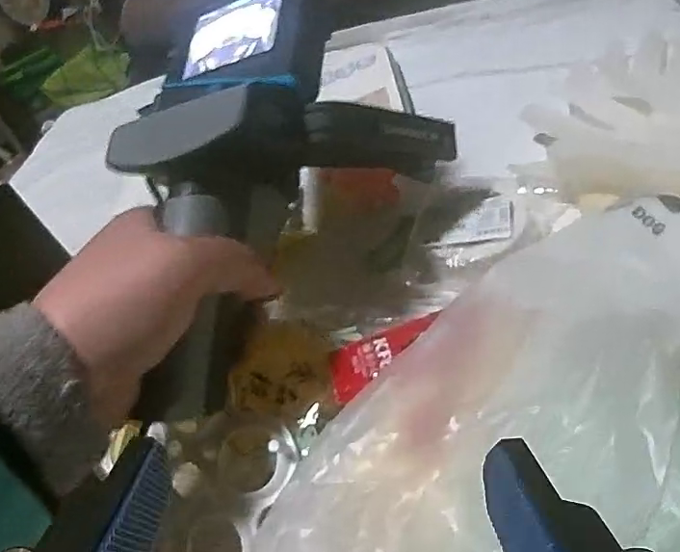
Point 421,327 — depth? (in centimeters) about 27.6 centimeters
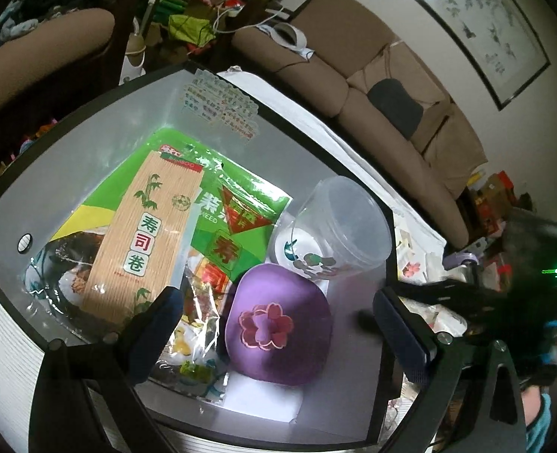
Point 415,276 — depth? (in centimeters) about 48.9 centimeters
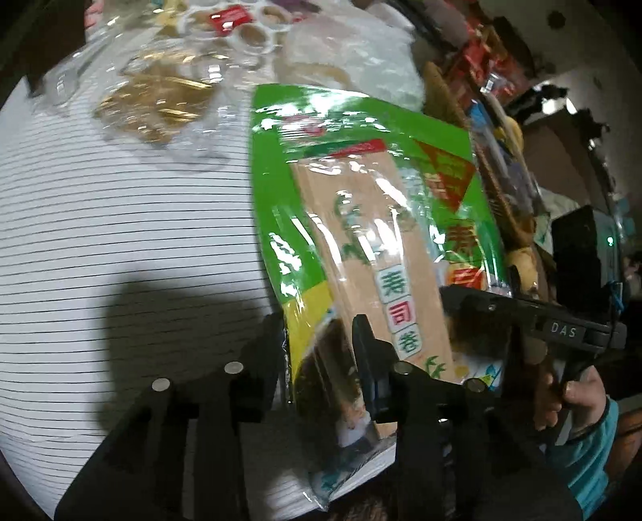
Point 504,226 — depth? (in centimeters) about 27.9 centimeters
